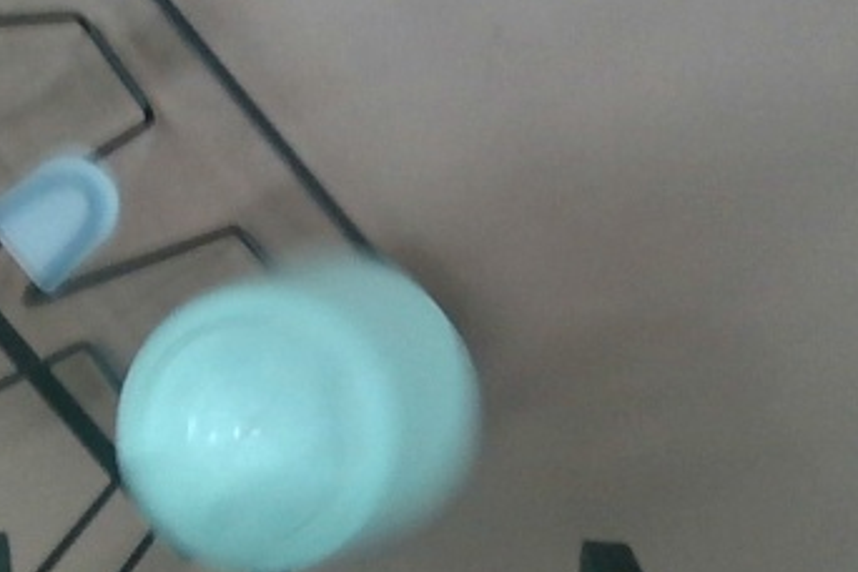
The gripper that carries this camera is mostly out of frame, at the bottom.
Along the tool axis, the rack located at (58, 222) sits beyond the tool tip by 2.0 centimeters.
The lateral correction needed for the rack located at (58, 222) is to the left.
